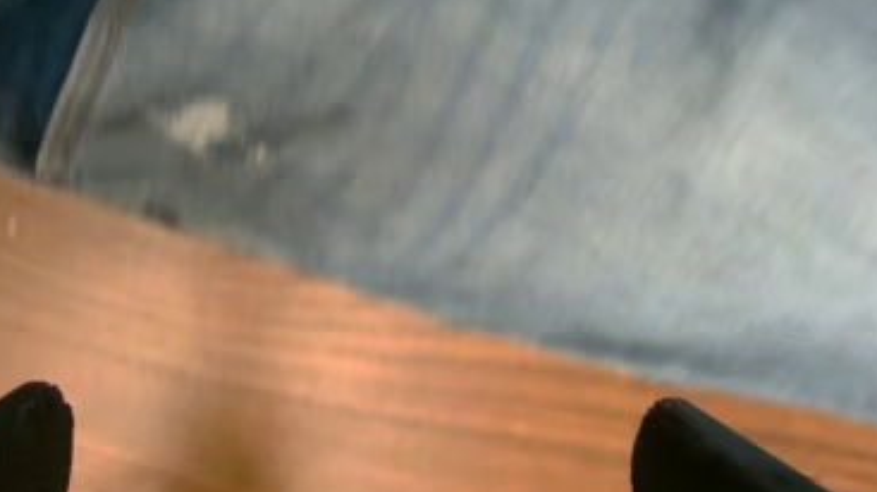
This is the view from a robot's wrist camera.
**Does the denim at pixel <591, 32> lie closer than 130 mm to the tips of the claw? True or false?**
False

